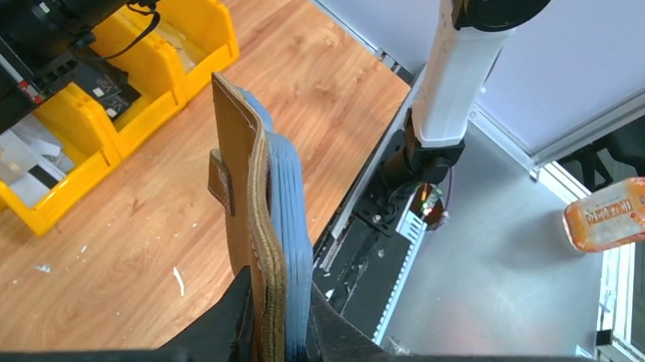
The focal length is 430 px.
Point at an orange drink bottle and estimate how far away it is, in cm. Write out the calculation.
Pixel: (629, 211)
Edges: (625, 179), (642, 239)
Size in the image = √((642 − 625)² + (239 − 179)²) = 62 px
True size ≈ 10.4 cm
Distance = focal length × true size / size in the image = 430 × 10.4 / 62 = 72.1 cm
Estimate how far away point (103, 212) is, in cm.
48.0
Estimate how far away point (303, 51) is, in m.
0.704
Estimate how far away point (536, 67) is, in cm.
74.7
